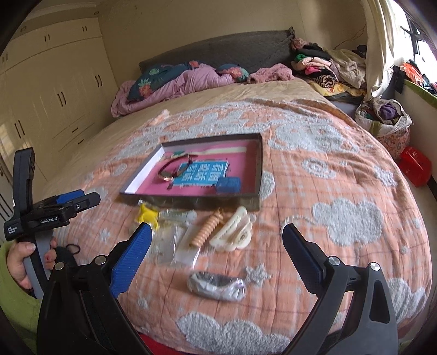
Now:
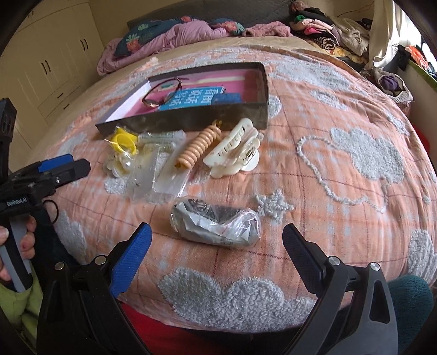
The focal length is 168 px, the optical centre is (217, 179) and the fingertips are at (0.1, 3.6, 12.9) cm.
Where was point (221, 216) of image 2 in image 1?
[220, 283]
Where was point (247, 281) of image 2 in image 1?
[236, 321]
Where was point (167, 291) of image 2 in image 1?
[183, 326]
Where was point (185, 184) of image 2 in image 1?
[196, 257]
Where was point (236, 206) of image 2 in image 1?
[231, 275]
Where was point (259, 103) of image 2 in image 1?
[252, 195]
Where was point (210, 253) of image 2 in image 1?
[213, 304]
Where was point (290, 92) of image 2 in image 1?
[284, 167]
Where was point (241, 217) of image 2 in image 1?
[233, 284]
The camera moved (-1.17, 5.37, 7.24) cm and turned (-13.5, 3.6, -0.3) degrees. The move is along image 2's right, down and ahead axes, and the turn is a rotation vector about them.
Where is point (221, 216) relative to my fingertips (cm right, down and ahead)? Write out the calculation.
Match in image 1: (220, 283)
Lens distortion: too large to triangulate
Depth by eye ~ 12.9 cm
Right of the camera = (x - centre x) * depth / focal length = (221 - 217) * 12.9 / 168 = 0.3 cm
Down from the camera = (y - centre y) * depth / focal length = (216 - 179) * 12.9 / 168 = 2.8 cm
Offset = (right, down, depth) - fingertips = (0.3, 2.8, 12.9) - (0.1, 3.6, 12.9) = (0.2, -0.8, 0.0) cm
Between the fingers? yes
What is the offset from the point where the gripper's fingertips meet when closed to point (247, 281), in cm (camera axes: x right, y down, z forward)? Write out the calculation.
Match in image 1: (236, 321)
Lens distortion: too large to triangulate
Depth by eye ~ 12.0 cm
Right of the camera ~ 2.5 cm
Down from the camera ~ 8.5 cm
Offset = (right, down, depth) - fingertips = (2.5, 8.5, 12.0) - (0.1, 3.6, 12.9) = (2.4, 4.9, -0.9) cm
Between the fingers? no
